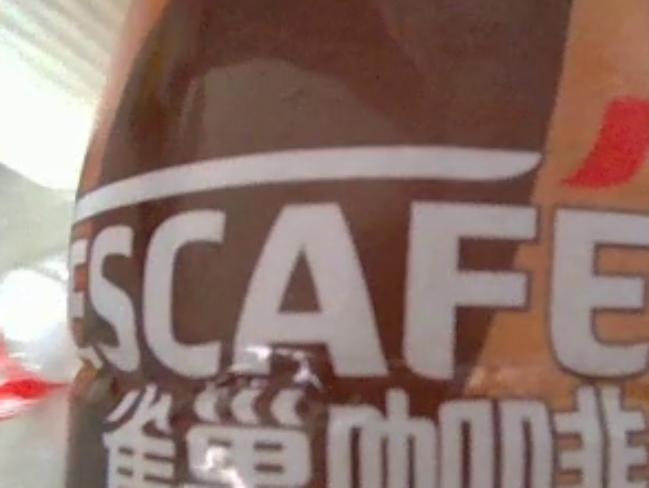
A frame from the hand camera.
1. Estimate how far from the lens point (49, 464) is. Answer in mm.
432 millimetres
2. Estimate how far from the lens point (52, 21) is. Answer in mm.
431 millimetres
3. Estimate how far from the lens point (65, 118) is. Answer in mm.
476 millimetres
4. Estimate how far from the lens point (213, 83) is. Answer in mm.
56 millimetres
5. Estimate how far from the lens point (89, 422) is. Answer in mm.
62 millimetres
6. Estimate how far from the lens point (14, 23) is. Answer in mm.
424 millimetres
